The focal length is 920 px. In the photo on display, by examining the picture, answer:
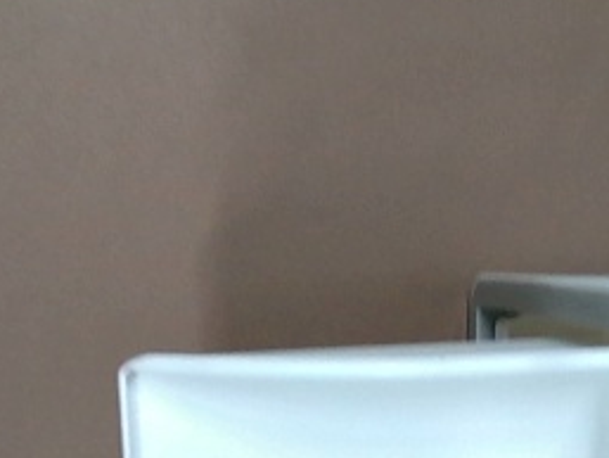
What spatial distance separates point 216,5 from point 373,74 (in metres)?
0.067

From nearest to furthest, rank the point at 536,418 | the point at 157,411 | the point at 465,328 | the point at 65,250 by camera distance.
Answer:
the point at 157,411, the point at 536,418, the point at 65,250, the point at 465,328

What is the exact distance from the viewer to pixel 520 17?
1.277 ft

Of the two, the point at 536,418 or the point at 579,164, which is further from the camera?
the point at 579,164

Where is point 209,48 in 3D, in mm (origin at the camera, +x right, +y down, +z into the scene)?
(-37, -69, 370)

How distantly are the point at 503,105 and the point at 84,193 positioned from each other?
0.174m

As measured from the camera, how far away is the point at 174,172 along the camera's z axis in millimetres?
368

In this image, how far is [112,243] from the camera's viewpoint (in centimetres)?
36.4

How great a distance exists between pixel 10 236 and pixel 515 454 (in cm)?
20.6

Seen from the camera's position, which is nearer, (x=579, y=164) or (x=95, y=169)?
(x=95, y=169)

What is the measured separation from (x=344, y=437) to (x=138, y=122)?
151mm

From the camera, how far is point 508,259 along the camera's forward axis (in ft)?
1.278

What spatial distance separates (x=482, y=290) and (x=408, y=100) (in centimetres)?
8.3

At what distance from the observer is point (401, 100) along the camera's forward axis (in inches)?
15.03

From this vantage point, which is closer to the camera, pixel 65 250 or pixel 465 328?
pixel 65 250

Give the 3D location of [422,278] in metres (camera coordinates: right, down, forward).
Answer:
(0.050, 0.021, 0.383)

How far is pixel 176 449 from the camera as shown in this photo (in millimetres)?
287

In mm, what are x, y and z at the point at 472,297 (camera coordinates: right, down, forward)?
(71, 30, 385)

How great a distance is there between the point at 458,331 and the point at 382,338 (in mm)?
33

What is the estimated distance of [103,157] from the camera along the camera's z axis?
363mm

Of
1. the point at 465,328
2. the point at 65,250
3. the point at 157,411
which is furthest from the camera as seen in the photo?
the point at 465,328

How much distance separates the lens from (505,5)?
388 millimetres

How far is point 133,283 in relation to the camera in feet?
1.197
